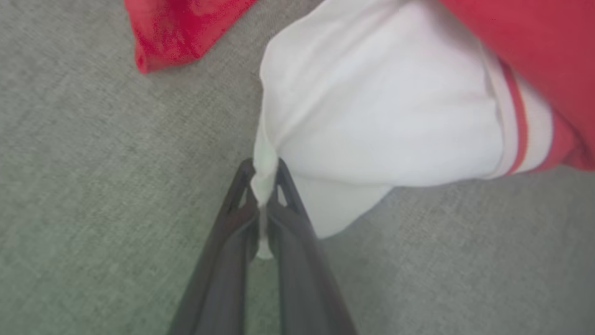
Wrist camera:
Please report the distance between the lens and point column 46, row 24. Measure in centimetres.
10.1 centimetres
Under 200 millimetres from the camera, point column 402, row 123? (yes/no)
Yes
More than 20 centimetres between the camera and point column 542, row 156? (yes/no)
No
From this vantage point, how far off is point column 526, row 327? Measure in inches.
5.1 inches
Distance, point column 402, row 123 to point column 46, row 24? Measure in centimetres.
13.6 centimetres
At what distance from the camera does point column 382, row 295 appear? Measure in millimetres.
113 millimetres
